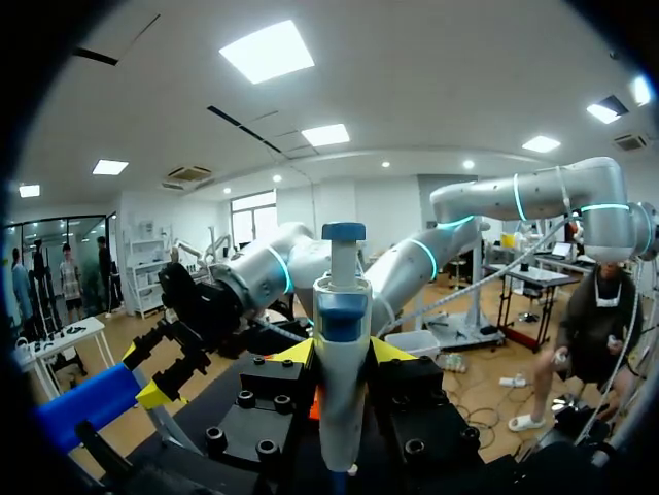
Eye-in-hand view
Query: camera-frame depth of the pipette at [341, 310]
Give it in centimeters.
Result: around 8.5 centimeters
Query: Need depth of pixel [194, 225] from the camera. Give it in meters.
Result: around 4.682 meters
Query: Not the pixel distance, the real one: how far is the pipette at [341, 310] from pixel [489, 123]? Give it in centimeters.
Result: around 345.3 centimeters
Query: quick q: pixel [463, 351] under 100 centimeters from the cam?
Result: no
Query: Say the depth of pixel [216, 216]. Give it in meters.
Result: around 5.629 meters
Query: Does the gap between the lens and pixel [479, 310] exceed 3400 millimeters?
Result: no
